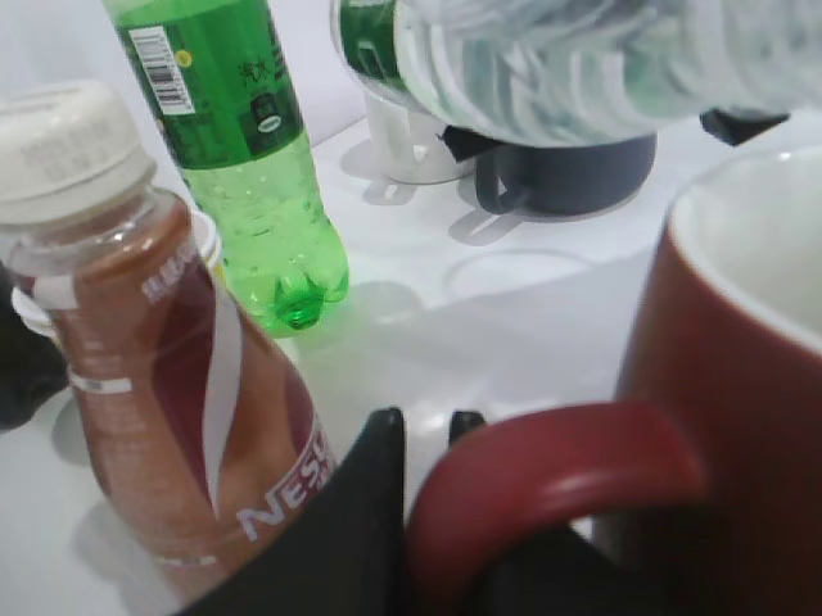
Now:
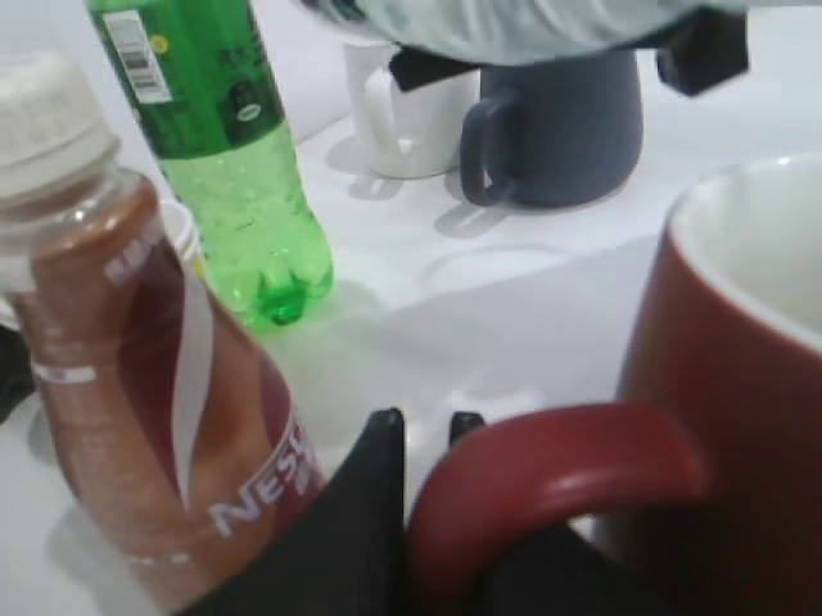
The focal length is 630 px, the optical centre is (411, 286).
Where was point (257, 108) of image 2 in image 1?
[278, 119]
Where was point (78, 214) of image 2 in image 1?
[118, 236]
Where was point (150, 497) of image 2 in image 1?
[181, 502]
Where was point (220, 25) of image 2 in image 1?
[242, 39]
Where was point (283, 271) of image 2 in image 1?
[300, 276]
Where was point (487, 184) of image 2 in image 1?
[501, 191]
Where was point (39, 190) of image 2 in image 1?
[83, 214]
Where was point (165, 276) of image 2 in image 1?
[197, 292]
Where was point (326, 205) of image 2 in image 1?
[341, 210]
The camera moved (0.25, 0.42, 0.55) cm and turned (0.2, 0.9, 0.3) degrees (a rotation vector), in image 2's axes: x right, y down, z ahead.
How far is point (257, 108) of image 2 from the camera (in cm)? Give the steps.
Same point in image 1: (278, 119)
Lens distortion: small
With the camera's turn undone = (278, 119) rotated by (-0.2, -0.9, -0.3) degrees = (267, 122)
Disparity in y = 122 - 108 = 14 px
Pixels from centre = 122 - 286 = -164 px
Depth = (focal length * move down - pixels from centre * move ahead) / disparity = (630 * 0.42 - (-164) * 0.55) / 14 = (264.6 - (-90.2)) / 14 = 354.8 / 14 = 25.3 cm
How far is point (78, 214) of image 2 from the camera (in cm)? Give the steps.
Same point in image 1: (118, 236)
Lens distortion: small
With the camera's turn undone = (118, 236) rotated by (-0.2, -0.9, -0.3) degrees = (106, 239)
Disparity in x = 106 - 78 = 28 px
Pixels from centre = 106 - 411 = -305 px
Depth = (focal length * move right - pixels from centre * move ahead) / disparity = (630 * 0.25 - (-305) * 0.55) / 28 = (157.5 - (-167.75)) / 28 = 325.25 / 28 = 11.6 cm
